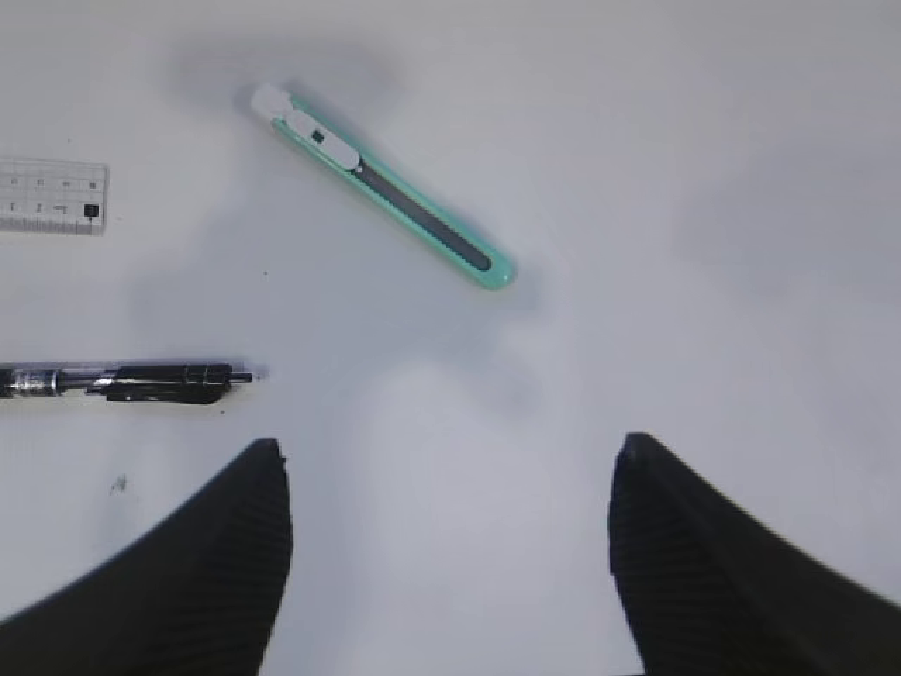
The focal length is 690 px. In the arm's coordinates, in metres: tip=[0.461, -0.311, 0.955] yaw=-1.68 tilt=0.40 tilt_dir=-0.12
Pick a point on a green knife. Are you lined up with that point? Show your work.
Green knife: at (385, 186)
Spot straight below the gripper: (437, 361)
Gap right in the picture ≈ -0.021 m
Gap up in the picture ≈ 0.072 m
Picture right, in the arm's axes = (cos(yaw), sin(yaw)) = (cos(-1.68), sin(-1.68)) = (-0.109, -0.994)
Picture up, in the arm's axes = (-sin(yaw), cos(yaw)) = (0.994, -0.109)
Move = gap right × picture right + gap up × picture up = -0.021 × (-0.109, -0.994) + 0.072 × (0.994, -0.109) = (0.074, 0.013) m
Target = tip + move = (0.461, -0.311) + (0.074, 0.013) = (0.535, -0.298) m
Distance to move = √(0.074² + 0.013²) = 0.075 m
Lined up (within 0.02 m)? 0.075 ≥ 0.02, so no
